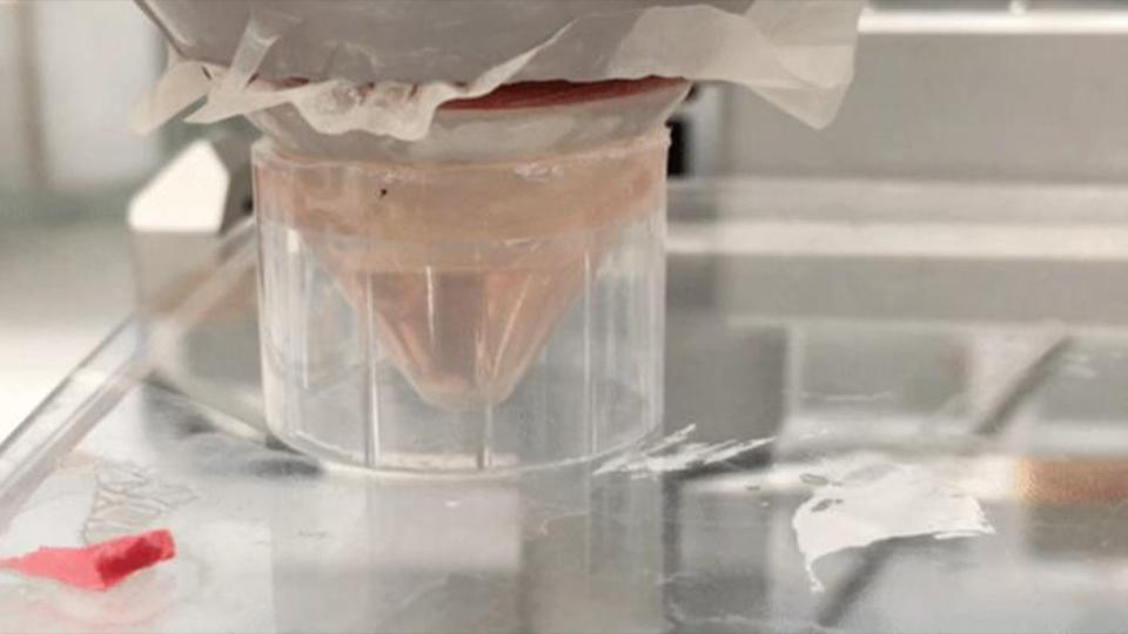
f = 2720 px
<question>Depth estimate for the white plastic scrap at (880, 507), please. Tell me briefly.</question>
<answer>19.2 centimeters.</answer>
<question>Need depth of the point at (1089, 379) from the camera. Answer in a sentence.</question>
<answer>The depth is 21.6 centimeters.</answer>
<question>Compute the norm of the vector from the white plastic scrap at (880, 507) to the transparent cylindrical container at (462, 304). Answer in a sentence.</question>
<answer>My estimate is 3.3 centimeters.</answer>
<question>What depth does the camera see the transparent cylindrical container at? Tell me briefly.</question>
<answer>Approximately 19.3 centimeters.</answer>
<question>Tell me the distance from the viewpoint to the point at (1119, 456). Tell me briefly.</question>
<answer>Somewhere near 20.1 centimeters.</answer>
